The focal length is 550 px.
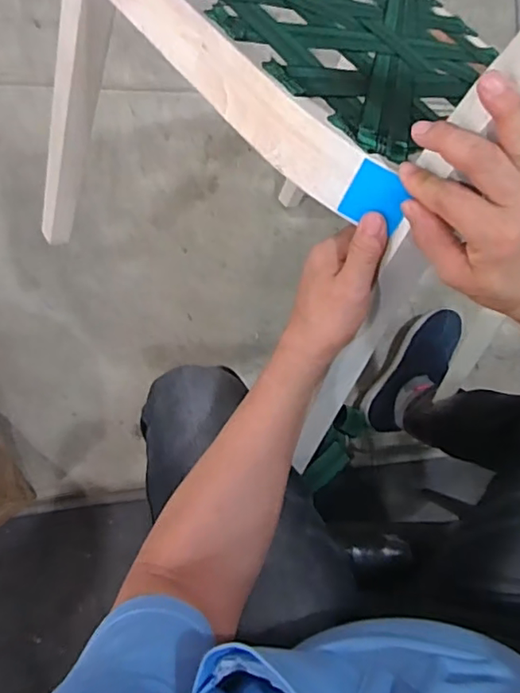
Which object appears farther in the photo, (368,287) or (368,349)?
(368,349)

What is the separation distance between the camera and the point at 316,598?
0.521 meters

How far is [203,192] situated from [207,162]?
0.068 m

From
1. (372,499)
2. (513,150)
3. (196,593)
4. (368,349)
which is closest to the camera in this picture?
(513,150)

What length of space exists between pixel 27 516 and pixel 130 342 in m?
0.369

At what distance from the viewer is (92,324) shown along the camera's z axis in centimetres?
109.6

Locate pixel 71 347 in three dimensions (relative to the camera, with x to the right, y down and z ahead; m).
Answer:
(-0.373, 0.002, 1.086)

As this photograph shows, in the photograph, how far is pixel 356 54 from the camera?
1.765 feet

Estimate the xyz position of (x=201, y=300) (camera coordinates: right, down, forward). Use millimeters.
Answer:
(-118, -92, 1111)

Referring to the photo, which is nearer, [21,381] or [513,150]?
[513,150]

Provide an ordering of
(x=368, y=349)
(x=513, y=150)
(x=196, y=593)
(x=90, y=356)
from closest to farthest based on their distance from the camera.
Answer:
(x=513, y=150), (x=196, y=593), (x=368, y=349), (x=90, y=356)

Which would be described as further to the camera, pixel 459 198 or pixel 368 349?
pixel 368 349

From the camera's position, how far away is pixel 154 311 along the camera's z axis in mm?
1103

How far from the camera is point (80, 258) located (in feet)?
3.607

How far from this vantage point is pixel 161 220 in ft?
3.663

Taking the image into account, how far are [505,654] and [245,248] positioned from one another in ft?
2.835

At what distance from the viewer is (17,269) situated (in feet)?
3.554

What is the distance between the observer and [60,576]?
1046 mm

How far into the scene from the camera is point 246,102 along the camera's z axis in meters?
0.456

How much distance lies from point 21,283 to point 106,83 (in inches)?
17.95

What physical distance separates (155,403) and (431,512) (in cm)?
70.1

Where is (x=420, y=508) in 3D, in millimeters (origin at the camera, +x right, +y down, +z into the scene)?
(313, 316, 1073)

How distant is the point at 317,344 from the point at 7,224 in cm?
86.5
